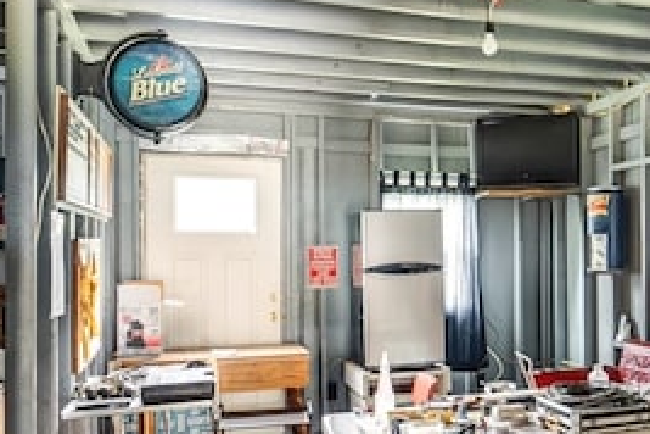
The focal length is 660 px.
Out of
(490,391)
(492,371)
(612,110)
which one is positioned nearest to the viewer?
(490,391)

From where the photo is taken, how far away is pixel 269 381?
509 centimetres

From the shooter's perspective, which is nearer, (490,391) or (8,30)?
(8,30)

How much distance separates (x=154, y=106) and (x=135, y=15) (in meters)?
0.86

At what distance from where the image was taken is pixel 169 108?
356 centimetres

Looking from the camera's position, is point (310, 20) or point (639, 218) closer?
point (310, 20)

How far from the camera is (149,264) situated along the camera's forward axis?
18.6 feet

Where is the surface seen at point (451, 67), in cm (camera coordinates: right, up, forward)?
(90, 103, 452)

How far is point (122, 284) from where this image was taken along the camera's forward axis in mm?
5399

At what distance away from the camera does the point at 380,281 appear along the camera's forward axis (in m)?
5.59

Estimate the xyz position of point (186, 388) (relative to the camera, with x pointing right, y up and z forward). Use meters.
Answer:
(-0.71, -0.93, 3.68)

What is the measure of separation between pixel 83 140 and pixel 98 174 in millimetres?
552

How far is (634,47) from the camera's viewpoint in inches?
169

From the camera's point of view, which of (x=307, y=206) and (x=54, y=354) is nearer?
(x=54, y=354)

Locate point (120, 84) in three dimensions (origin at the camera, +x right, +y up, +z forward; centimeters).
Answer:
(-97, 65, 356)

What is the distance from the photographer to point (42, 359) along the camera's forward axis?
10.1ft

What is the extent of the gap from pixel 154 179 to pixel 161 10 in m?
2.21

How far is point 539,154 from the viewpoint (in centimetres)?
546

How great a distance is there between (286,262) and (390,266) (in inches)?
36.8

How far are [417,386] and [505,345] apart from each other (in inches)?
99.3

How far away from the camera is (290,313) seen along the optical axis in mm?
5868

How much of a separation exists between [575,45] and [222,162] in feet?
10.0

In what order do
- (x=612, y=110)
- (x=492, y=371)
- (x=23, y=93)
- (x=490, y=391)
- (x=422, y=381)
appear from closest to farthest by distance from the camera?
(x=23, y=93) → (x=490, y=391) → (x=422, y=381) → (x=612, y=110) → (x=492, y=371)
